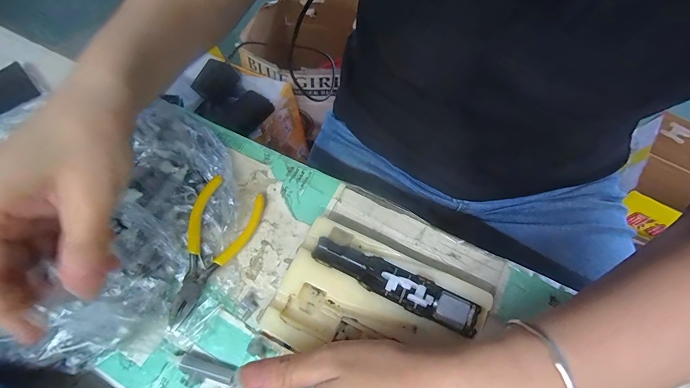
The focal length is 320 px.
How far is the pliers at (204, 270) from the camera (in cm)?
24.8
